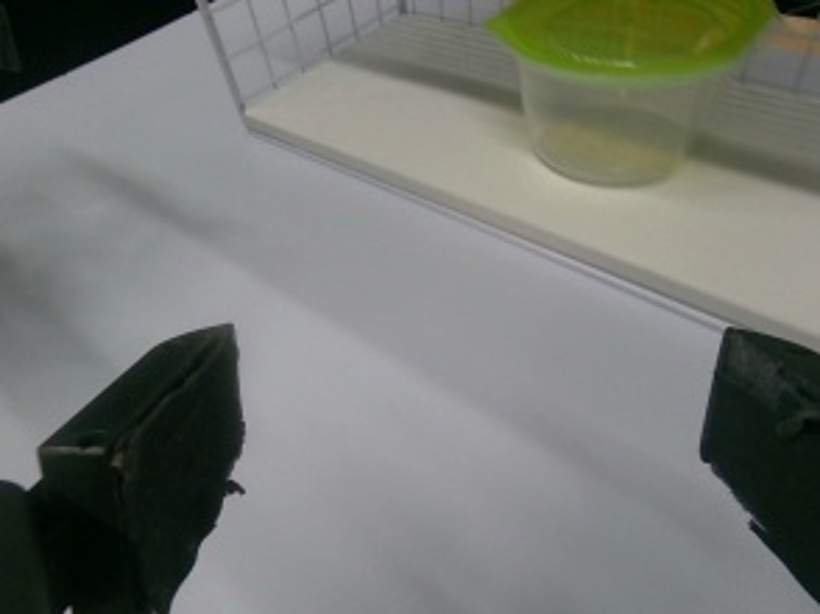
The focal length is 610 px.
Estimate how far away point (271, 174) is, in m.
0.344
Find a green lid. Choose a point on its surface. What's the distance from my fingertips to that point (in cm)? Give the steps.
Where the fingertips would meet: at (459, 369), depth: about 11.2 cm
Green lid: at (620, 37), depth: about 24.2 cm
Forward = object depth - fingertip depth = 24.2 - 11.2 = 13.0 cm
Right of the fingertips: about 7.5 cm
Down from the fingertips: about -12.6 cm
Total distance = sqrt(forward^2 + right^2 + down^2) = sqrt(13.0^2 + 7.5^2 + (-12.6)^2) = 19.6 cm
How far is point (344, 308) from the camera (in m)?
0.266
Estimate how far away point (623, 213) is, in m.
0.262
